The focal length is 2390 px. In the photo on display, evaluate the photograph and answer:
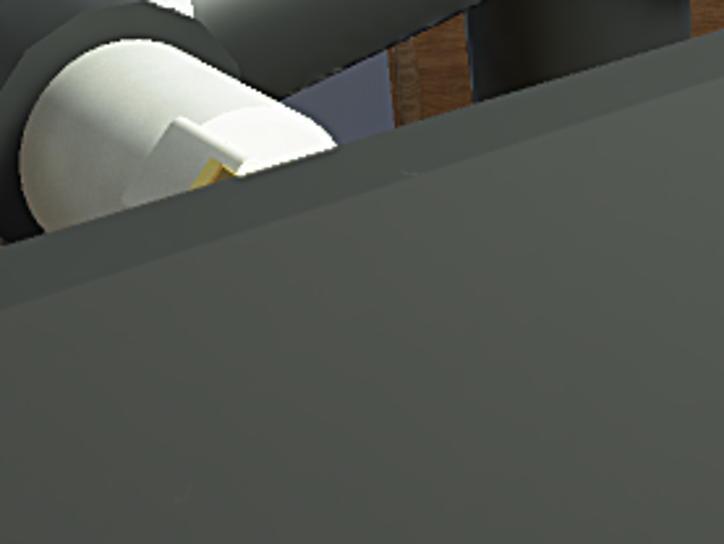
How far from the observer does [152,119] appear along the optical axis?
1.893ft

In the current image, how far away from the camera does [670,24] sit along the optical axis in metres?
0.795

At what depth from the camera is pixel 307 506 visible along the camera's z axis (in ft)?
0.905

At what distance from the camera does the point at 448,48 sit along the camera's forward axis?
2.712m

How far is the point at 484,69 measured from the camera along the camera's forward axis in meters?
0.812

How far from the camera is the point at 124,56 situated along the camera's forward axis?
2.001 ft

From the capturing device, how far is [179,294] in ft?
0.849
